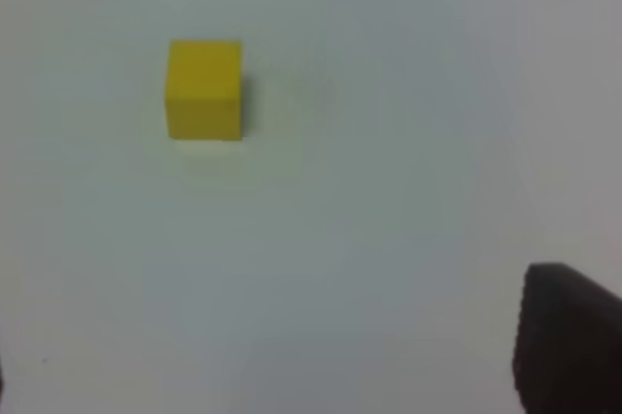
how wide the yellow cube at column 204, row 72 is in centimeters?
Width-wise, the yellow cube at column 204, row 72 comes in at 3.8 centimetres.
